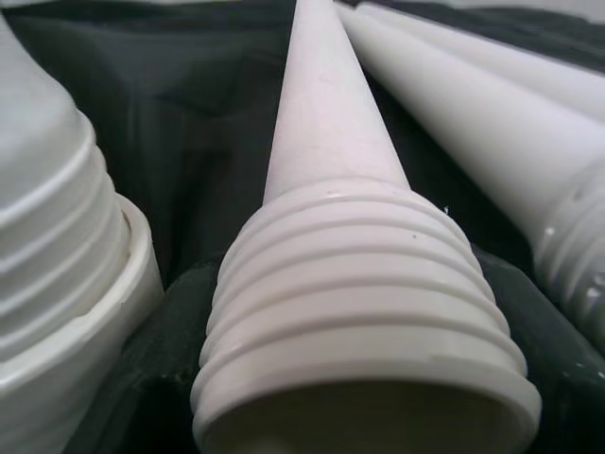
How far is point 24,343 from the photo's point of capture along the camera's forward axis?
57mm

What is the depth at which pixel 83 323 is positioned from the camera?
0.061m

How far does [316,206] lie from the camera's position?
61 millimetres

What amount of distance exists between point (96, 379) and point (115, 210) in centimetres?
2.9

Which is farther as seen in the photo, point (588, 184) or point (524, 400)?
point (588, 184)

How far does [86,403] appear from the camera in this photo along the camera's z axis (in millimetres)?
65

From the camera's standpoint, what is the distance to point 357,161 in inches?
3.05

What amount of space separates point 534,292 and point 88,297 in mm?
74

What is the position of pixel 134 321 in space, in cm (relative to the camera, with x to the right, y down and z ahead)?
(-3.0, 1.8, 6.7)

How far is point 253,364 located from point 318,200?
0.085 feet

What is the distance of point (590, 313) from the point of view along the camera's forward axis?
0.228 ft

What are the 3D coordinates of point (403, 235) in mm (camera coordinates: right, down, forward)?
(15, 2, 58)

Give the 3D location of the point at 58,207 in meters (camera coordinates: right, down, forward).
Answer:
(-0.037, -0.002, 0.057)

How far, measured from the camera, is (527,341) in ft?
0.195

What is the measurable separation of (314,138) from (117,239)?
0.045 m

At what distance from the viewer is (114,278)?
0.067m

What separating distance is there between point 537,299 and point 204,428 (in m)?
0.056

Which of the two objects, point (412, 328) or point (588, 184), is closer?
point (412, 328)

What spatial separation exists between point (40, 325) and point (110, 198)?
2.3 cm

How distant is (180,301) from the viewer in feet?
0.209
